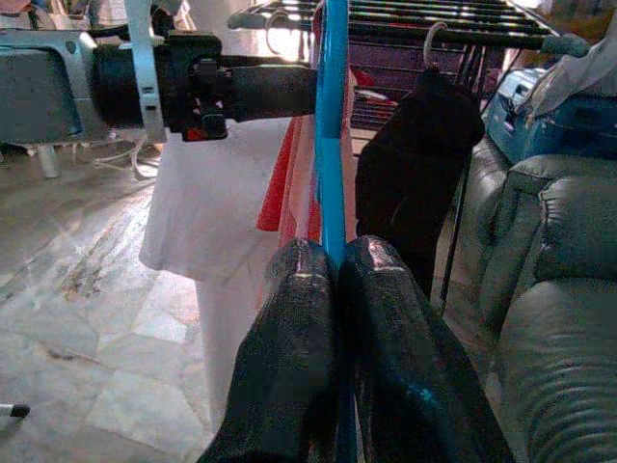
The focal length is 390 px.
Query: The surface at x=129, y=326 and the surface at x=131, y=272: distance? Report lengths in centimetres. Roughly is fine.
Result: about 26 centimetres
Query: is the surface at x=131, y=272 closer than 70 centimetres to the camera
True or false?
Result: false
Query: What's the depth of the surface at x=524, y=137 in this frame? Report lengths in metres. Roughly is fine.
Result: about 1.08 metres
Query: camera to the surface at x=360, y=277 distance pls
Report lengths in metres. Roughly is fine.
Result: about 0.08 metres
